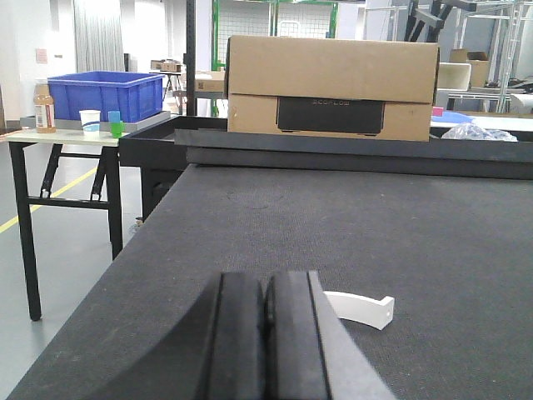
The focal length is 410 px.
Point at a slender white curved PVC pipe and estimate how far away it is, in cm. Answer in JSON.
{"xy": [360, 307], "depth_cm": 40.0}
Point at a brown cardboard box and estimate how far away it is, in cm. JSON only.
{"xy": [333, 79], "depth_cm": 91.0}
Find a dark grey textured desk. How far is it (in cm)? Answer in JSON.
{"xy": [416, 225], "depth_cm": 64.7}
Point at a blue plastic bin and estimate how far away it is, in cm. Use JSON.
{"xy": [104, 94], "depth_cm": 144.3}
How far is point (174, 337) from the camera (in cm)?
8.3
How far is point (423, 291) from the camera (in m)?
0.459
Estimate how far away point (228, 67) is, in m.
0.930
